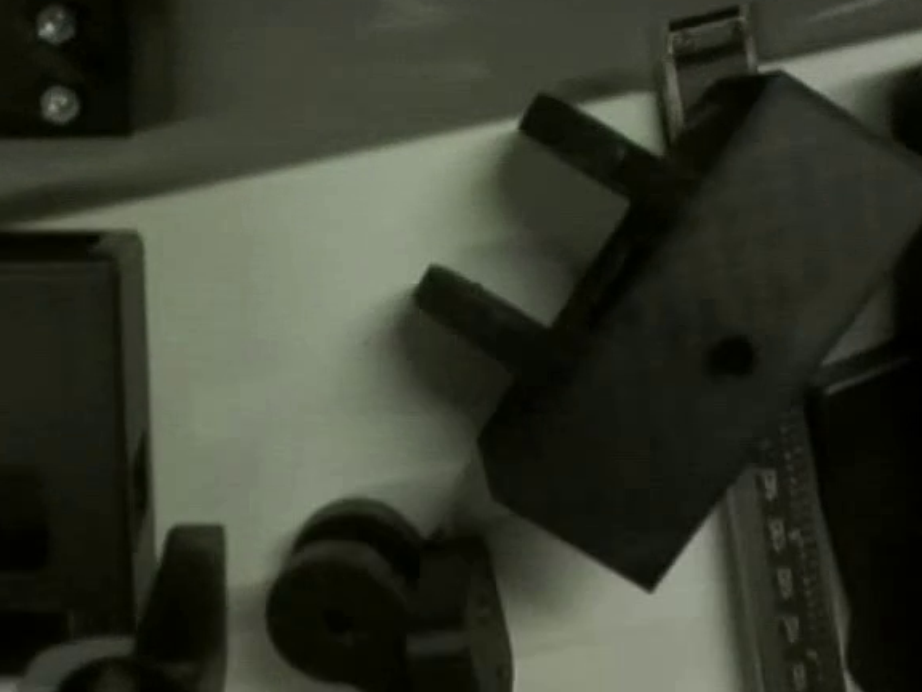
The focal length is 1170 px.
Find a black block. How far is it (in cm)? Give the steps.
Location: (783, 204)
Edges: (494, 492), (789, 78)
Span in pixels = √((789 − 494)² + (492 − 78)²) = 508 px
Physical span ≈ 7.6 cm
Depth = focal length × physical span / span in pixels = 1170 × 7.6 / 508 = 17.5 cm
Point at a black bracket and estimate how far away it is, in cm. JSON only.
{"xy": [384, 601], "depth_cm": 19.5}
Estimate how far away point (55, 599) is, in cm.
17.6
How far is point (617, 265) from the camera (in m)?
0.18
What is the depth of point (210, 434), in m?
0.22
